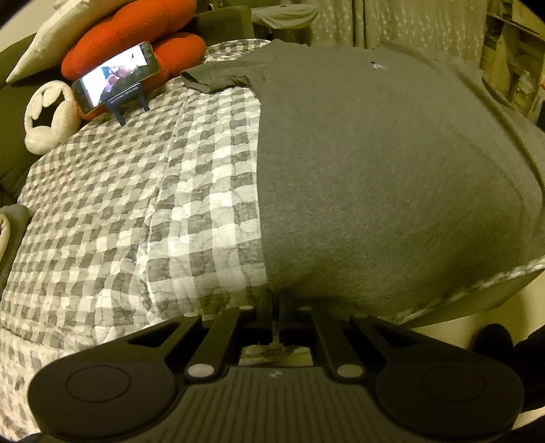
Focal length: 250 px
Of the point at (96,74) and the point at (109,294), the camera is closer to the point at (109,294).
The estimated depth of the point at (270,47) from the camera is 414 mm.
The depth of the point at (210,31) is 540 mm.
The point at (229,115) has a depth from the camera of 266 mm.
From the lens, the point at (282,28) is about 1030 mm away.
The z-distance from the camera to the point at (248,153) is 217 mm.
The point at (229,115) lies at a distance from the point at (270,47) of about 290 mm.
